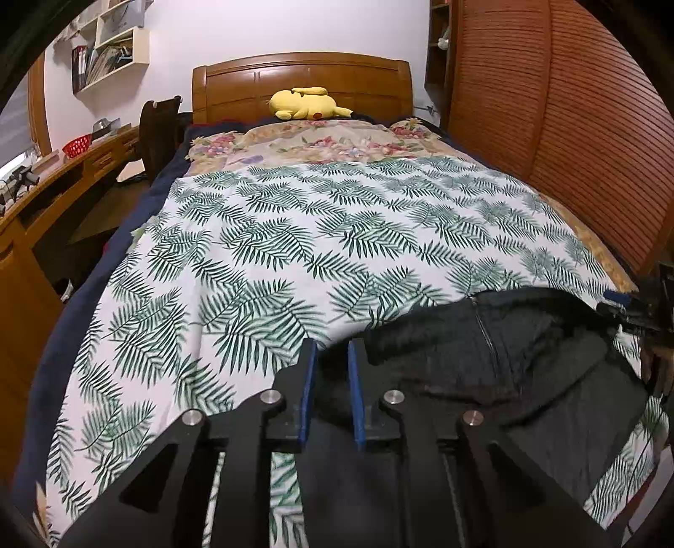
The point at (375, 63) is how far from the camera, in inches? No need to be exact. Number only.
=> 50
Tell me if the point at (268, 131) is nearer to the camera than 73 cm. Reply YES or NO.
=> NO
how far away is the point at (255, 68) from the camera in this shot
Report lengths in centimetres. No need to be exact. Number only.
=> 115
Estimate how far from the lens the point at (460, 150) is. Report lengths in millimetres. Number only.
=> 1098
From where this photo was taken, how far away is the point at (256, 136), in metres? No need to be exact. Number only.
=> 1.11
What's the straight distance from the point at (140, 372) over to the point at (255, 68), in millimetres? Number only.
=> 1703
